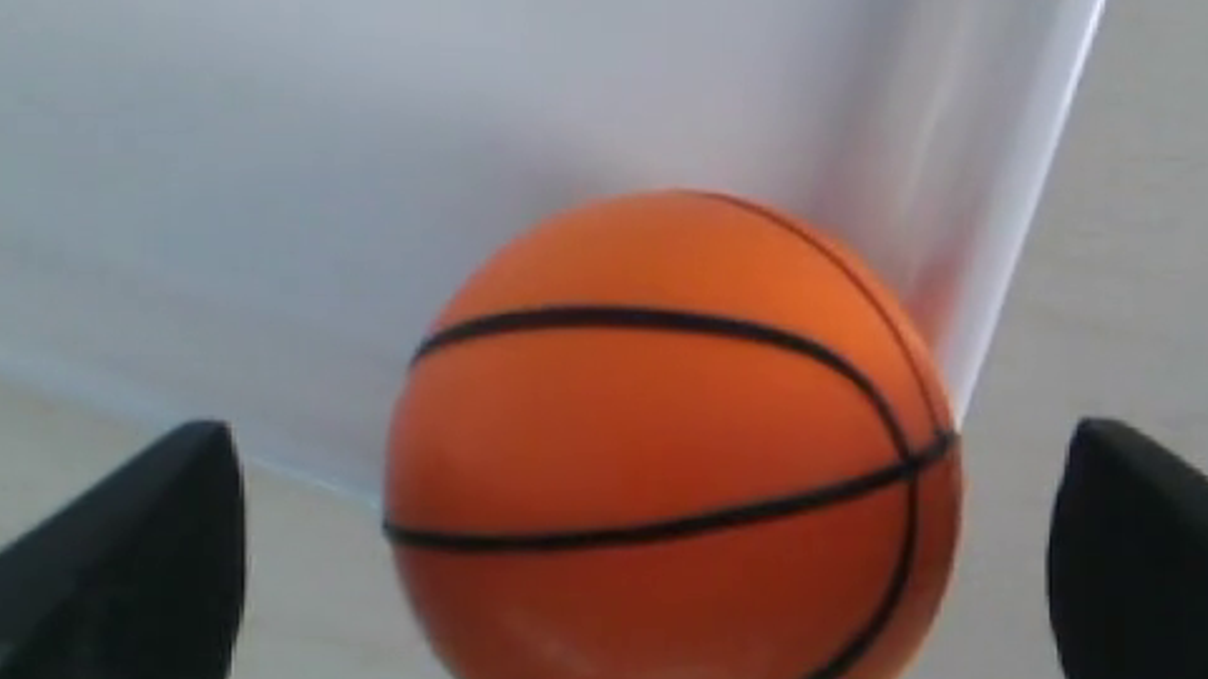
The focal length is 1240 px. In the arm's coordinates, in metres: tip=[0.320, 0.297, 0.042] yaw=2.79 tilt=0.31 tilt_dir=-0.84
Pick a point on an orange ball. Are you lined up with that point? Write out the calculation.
Orange ball: pixel (675, 484)
Spot straight below the gripper: (652, 511)
Gap right in the image ≈ 0.005 m
Gap up in the image ≈ 0.009 m
Image right, in the arm's axes = (cos(yaw), sin(yaw)) = (cos(2.79), sin(2.79)) = (-0.939, 0.344)
Image up, in the arm's axes = (-sin(yaw), cos(yaw)) = (-0.344, -0.939)
Move = gap right * image right + gap up * image up = 0.005 * (-0.939, 0.344) + 0.009 * (-0.344, -0.939) = (-0.008, -0.007) m
New position = tip + move = (0.320, 0.297) + (-0.008, -0.007) = (0.312, 0.290) m
Length of the move = sqrt((-0.008)^2 + (-0.007)^2) = 0.011 m
Lined up (within 0.02 m)? 0.011 < 0.02, so yes
